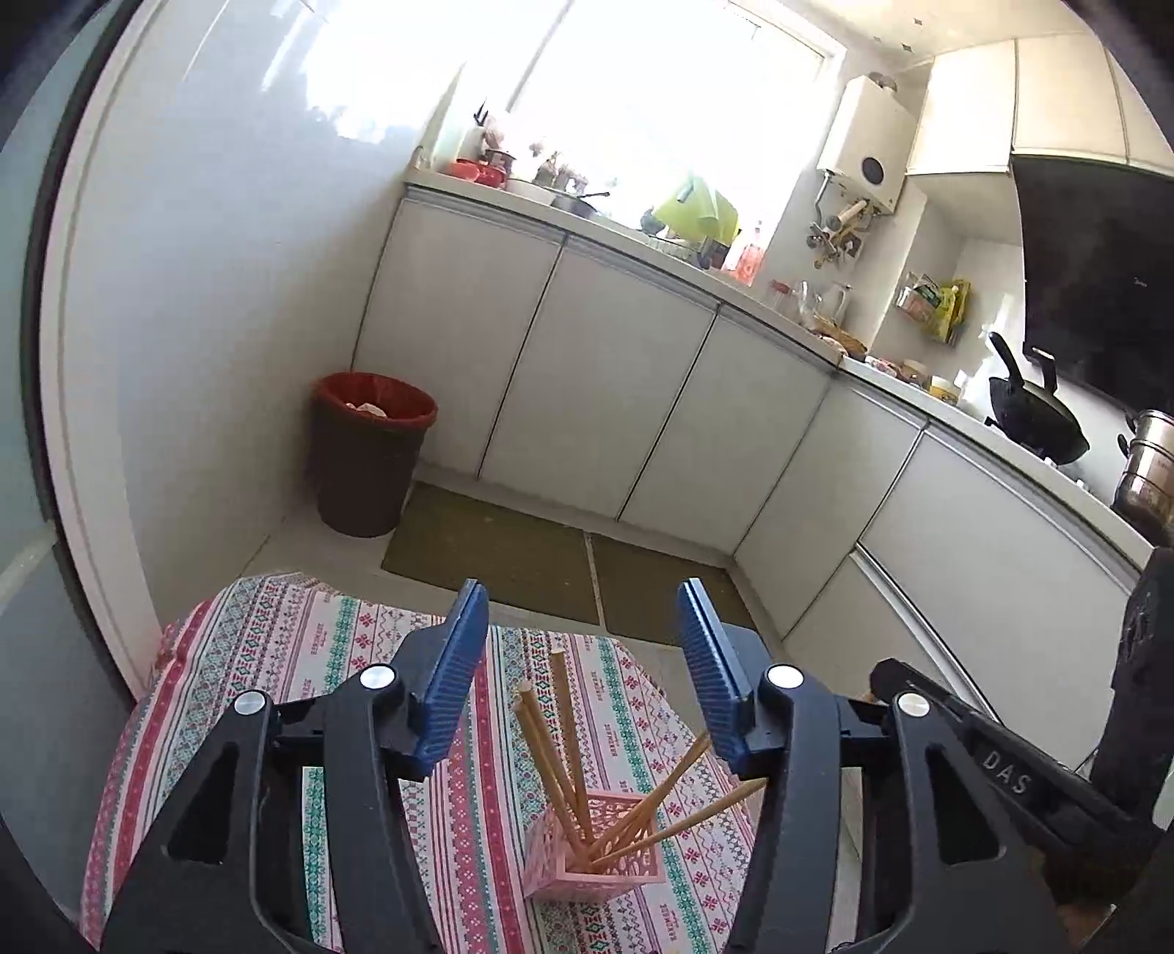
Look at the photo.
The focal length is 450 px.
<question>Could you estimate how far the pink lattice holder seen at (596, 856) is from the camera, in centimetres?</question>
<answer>roughly 24.7 centimetres</answer>
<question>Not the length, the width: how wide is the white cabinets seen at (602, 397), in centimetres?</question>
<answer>roughly 39.4 centimetres</answer>
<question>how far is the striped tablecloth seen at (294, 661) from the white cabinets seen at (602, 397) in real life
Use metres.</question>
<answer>roughly 0.902 metres</answer>
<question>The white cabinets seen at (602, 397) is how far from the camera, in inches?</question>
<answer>roughly 43.3 inches</answer>
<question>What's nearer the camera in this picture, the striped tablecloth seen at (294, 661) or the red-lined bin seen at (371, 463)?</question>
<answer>the striped tablecloth</answer>
